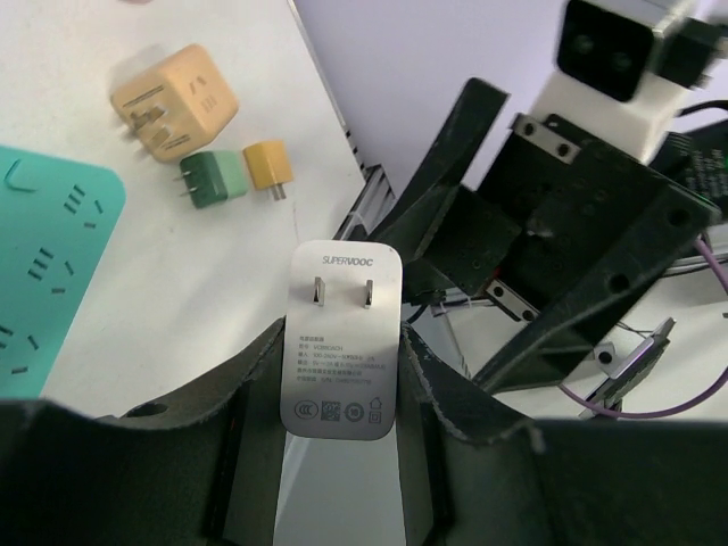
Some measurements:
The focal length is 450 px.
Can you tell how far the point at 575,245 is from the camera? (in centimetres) 20.6 cm
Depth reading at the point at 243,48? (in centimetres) 47.5 cm
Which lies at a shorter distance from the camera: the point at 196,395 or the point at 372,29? the point at 196,395
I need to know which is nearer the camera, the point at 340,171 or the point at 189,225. the point at 189,225
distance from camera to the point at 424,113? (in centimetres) 71.5 cm
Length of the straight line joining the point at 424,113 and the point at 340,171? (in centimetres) 18.8 cm
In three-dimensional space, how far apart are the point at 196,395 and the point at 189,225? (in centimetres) 29.8 cm
